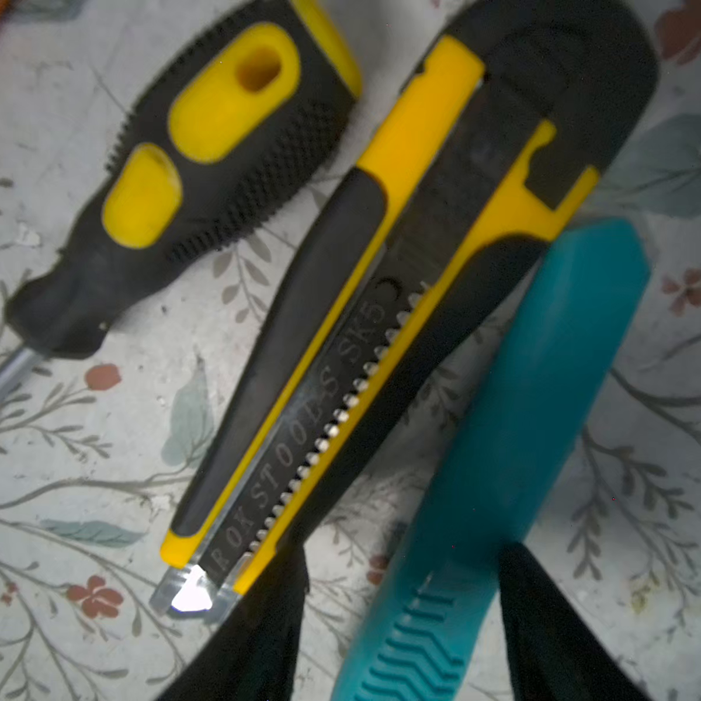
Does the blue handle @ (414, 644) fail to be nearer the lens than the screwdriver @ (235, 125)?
yes

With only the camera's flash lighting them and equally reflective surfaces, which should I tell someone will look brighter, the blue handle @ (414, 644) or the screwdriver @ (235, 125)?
the screwdriver

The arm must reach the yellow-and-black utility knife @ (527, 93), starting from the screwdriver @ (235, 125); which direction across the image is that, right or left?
right

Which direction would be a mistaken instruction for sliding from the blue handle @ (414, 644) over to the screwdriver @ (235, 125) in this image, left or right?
right

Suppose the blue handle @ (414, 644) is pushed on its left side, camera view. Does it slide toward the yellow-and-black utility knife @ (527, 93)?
yes

